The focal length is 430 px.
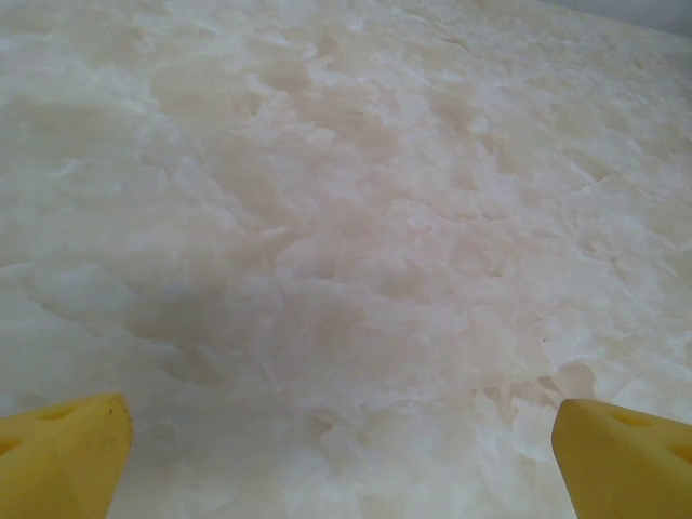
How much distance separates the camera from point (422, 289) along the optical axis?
0.811 feet

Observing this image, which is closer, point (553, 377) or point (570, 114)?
point (553, 377)

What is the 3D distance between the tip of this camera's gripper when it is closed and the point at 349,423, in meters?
0.12

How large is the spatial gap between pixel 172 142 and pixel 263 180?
59 millimetres

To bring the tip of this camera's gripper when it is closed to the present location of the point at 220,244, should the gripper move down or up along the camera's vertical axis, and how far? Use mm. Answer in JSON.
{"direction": "up", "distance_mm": 44}

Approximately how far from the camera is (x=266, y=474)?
18.2 cm

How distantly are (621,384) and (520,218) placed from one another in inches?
4.70

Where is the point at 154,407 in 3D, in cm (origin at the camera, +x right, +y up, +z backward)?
(-8.1, -6.3, -18.4)

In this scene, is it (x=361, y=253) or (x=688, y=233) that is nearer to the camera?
(x=361, y=253)

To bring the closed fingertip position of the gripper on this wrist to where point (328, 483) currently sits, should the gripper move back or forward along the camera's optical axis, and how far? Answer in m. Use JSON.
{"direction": "forward", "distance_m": 0.092}

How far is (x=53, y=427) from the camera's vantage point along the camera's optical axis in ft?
0.24

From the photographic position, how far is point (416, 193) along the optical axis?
283 millimetres

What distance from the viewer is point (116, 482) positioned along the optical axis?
0.09 m

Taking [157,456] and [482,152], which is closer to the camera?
[157,456]

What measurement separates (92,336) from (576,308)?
0.898 ft

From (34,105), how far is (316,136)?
0.17 m

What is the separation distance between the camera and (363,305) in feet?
0.76

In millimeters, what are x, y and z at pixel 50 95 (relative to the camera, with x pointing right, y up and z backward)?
(-172, 100, -250)

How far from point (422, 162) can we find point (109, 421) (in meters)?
0.26

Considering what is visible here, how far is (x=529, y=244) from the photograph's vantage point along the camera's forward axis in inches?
11.23

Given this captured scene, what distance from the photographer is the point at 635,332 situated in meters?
0.27

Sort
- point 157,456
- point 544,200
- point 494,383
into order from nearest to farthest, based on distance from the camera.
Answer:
1. point 157,456
2. point 494,383
3. point 544,200

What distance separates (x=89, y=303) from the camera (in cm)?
19.9

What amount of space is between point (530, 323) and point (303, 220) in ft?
0.49

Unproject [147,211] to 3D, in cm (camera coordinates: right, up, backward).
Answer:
(-10.3, 2.8, -22.9)

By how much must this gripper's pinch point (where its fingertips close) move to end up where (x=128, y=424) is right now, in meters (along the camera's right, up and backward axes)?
(-0.049, -0.003, -0.002)

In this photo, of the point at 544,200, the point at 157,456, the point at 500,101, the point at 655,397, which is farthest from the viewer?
the point at 500,101
